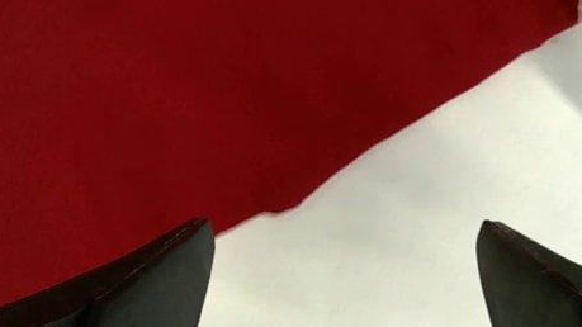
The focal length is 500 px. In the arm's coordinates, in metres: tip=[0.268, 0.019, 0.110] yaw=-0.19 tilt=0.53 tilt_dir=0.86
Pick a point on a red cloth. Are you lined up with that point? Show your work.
Red cloth: at (183, 36)
Spot straight below the gripper: (283, 117)
Offset right in the picture: about -0.042 m
Offset up in the picture: about 0.043 m
Picture right, in the arm's axes = (cos(yaw), sin(yaw)) = (cos(-0.19), sin(-0.19)) = (0.982, -0.189)
Picture up, in the arm's axes = (-sin(yaw), cos(yaw)) = (0.189, 0.982)
Move = offset right * picture right + offset up * picture up = -0.042 * (0.982, -0.189) + 0.043 * (0.189, 0.982) = (-0.033, 0.050) m
New position = tip + move = (0.268, 0.019) + (-0.033, 0.050) = (0.235, 0.069) m
Distance to move = sqrt((-0.033)^2 + 0.050^2) = 0.060 m
Lined up (within 0.02 m)? 0.060 >= 0.02, so no
